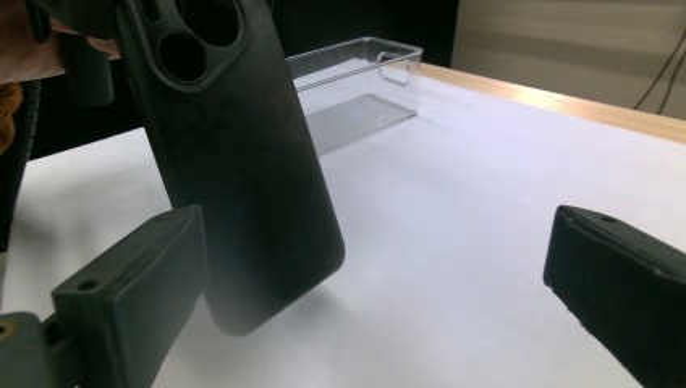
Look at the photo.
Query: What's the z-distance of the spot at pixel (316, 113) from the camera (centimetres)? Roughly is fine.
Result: 33 centimetres
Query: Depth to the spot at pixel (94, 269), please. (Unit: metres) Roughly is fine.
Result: 0.06 metres
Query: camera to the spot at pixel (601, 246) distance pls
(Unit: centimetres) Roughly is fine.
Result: 7 centimetres
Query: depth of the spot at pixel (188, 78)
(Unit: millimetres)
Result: 135 millimetres
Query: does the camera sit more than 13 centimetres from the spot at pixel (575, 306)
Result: no
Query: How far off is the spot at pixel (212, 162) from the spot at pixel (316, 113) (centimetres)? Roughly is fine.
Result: 20 centimetres
